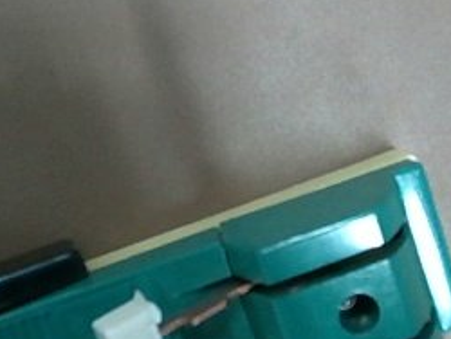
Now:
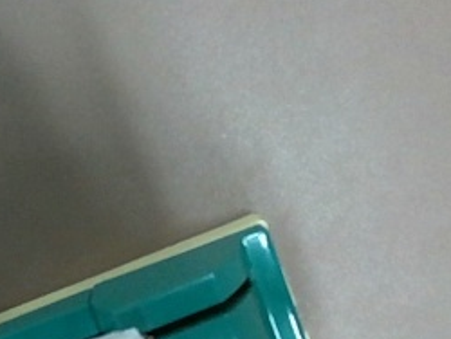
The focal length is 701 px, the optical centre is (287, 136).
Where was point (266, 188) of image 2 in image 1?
[411, 120]
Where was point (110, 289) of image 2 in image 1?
[242, 228]
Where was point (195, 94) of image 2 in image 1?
[332, 9]
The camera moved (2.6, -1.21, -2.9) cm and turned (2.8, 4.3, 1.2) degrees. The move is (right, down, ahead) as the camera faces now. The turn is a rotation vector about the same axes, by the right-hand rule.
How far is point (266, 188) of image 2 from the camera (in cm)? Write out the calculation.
Same point in image 1: (411, 120)
Lens distortion: small
With the camera's turn undone = (411, 120) rotated by (-2.8, -4.3, -1.2) degrees = (357, 152)
Shift in x = 357 − 266 = 91 px
Pixels from centre = 357 − 287 = 70 px
Depth = (focal length × move right − pixels from centre × move ahead) ÷ shift = (701 × 2.6 − 70 × (-2.9)) ÷ 91 = (1822.6 − (-203)) ÷ 91 = 2025.6 ÷ 91 = 22.3 cm
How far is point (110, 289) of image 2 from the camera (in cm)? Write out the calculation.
Same point in image 1: (242, 228)
Lens distortion: small
With the camera's turn undone = (242, 228) rotated by (-2.8, -4.3, -1.2) degrees = (191, 265)
Shift in x = 191 − 110 = 81 px
Pixels from centre = 191 − 287 = -96 px
Depth = (focal length × move right − pixels from centre × move ahead) ÷ shift = (701 × 2.6 − (-96) × (-2.9)) ÷ 81 = (1822.6 − 278.4) ÷ 81 = 1544.2 ÷ 81 = 19.1 cm
